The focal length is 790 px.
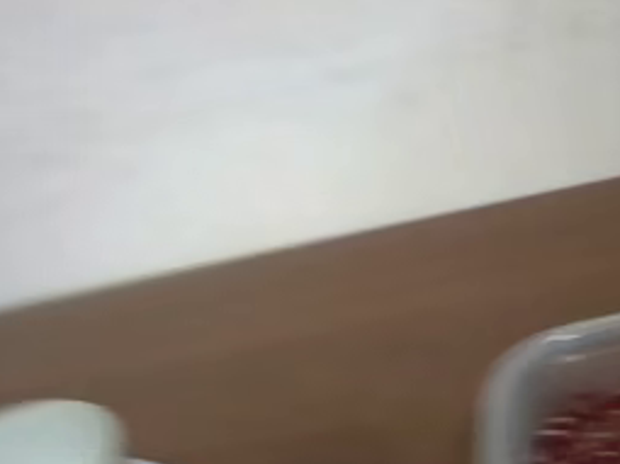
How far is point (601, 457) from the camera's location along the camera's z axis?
258 mm

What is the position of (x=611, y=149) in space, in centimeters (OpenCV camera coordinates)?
(23.0, -6.4, 57.8)

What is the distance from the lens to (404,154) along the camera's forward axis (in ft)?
2.019

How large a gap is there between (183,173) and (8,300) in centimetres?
21.7

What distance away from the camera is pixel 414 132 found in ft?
1.990

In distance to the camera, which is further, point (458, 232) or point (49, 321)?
point (49, 321)

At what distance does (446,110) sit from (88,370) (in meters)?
0.320

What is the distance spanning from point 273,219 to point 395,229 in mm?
101

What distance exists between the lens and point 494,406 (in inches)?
10.79

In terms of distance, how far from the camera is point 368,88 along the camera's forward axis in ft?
1.968

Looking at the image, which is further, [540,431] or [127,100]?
[127,100]

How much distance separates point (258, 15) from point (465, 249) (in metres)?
0.225

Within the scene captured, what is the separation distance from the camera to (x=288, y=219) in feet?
2.166

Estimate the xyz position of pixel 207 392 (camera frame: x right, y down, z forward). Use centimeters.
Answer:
(-6.1, 10.0, 50.2)

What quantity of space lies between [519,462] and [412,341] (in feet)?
0.725

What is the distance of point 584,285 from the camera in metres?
0.463

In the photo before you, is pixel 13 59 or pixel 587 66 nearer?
pixel 587 66

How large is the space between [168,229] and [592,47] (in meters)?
0.368

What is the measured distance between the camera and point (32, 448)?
36.7 cm

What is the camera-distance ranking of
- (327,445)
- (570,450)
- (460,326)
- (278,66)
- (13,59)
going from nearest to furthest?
(570,450) → (327,445) → (460,326) → (278,66) → (13,59)

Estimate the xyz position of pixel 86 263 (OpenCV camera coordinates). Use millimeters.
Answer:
(-187, 29, 717)

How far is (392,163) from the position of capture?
62.0 centimetres

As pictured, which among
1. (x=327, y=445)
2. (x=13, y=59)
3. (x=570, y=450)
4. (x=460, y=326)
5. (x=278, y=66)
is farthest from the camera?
(x=13, y=59)
